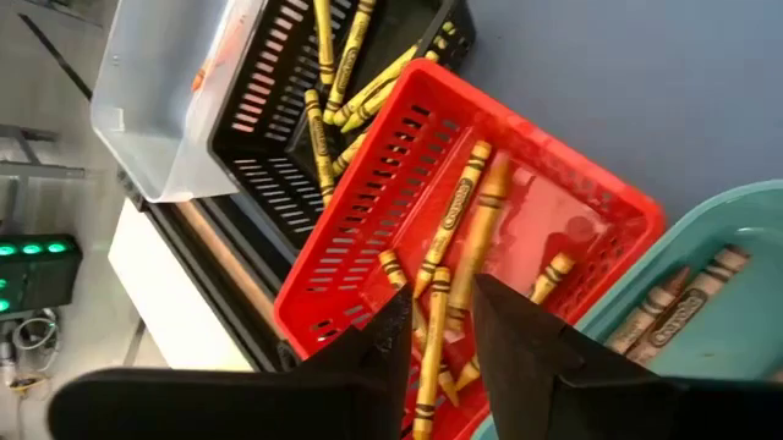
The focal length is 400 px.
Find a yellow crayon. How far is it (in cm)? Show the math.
Position in the image: (482, 148)
Edge pixels: (417, 296), (486, 141)
Size in pixels = √((486 − 417)² + (296 − 141)²) = 170 px
Physical size ≈ 8.9 cm
Distance from the camera = focal length × physical size ÷ size in pixels = 400 × 8.9 ÷ 170 = 20.9 cm
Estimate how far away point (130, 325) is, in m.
2.217
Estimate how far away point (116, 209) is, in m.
2.256
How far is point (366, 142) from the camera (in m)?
0.176
